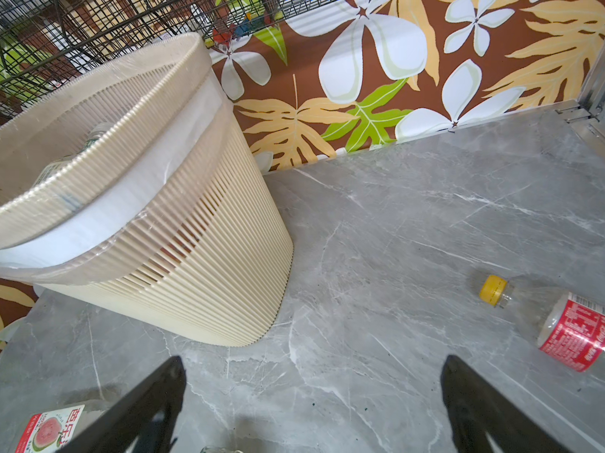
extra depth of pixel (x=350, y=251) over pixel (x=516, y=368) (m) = 0.146
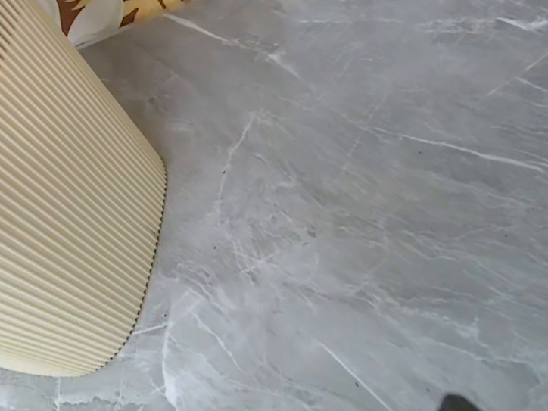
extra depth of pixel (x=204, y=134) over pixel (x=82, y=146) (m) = 0.129
